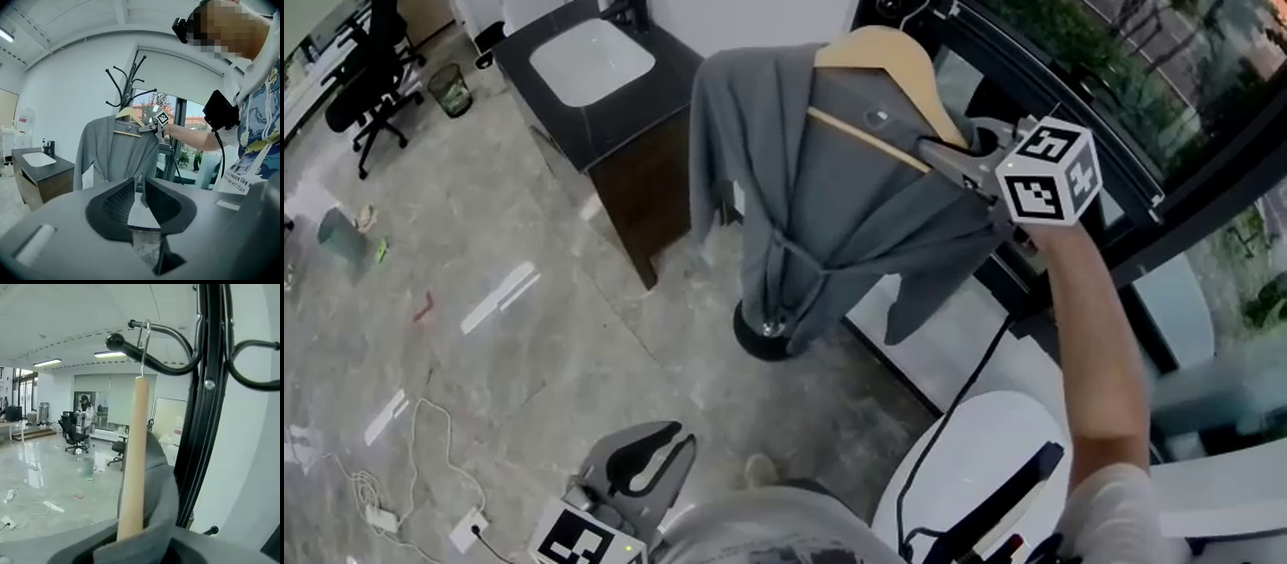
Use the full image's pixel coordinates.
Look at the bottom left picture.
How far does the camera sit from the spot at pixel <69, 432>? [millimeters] Around 3186 millimeters.
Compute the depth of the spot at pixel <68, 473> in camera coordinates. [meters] That's 2.289 meters.
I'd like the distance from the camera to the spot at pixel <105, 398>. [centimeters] It's roughly 464.7 centimeters from the lens.
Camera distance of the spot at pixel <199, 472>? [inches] Around 7.0 inches.
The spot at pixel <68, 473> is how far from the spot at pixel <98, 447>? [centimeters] It's about 182.1 centimeters.
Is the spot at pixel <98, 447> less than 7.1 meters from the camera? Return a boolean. true
